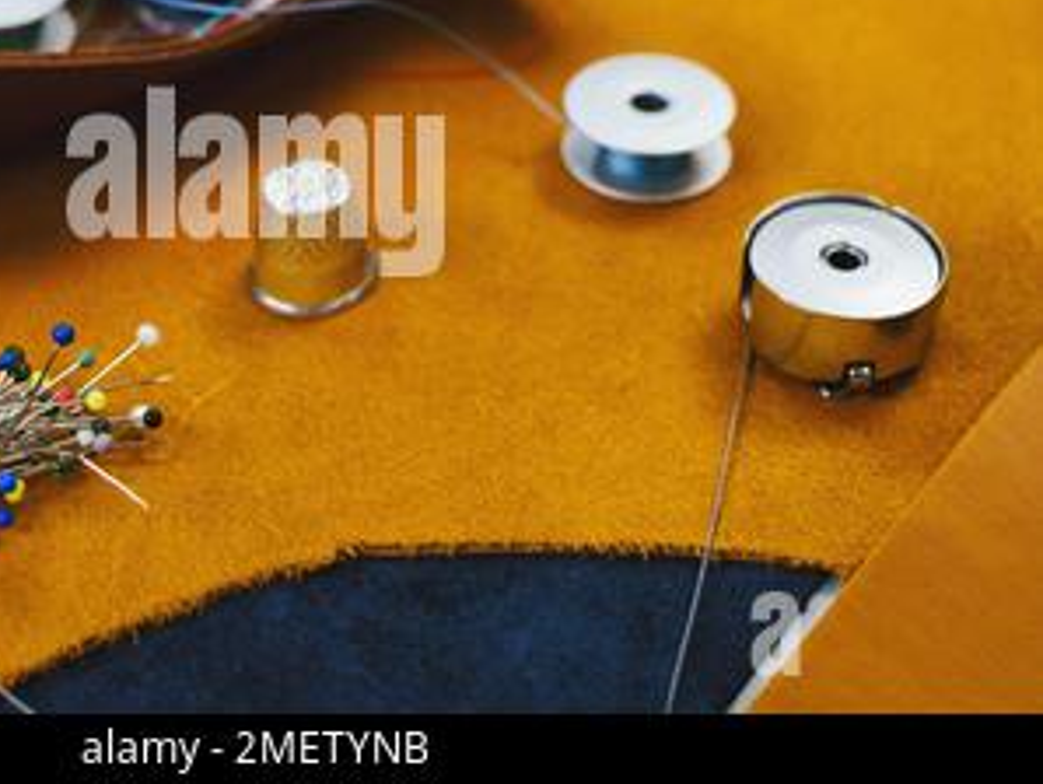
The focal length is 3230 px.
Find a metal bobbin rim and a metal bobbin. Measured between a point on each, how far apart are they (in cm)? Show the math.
Metal bobbin rim: pixel (852, 201), depth ≈ 35.5 cm
Metal bobbin: pixel (841, 292), depth ≈ 34.6 cm
Difference in the image plane ≈ 1.0 cm
Depth difference = 35.5 − 34.6 = 0.9 cm
Total distance = √(difference in the image plane² + depth difference²) = √(1.0² + 0.9²) = 1.3 cm
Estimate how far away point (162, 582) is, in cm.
33.3
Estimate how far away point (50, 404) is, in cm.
34.5
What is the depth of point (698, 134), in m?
0.37
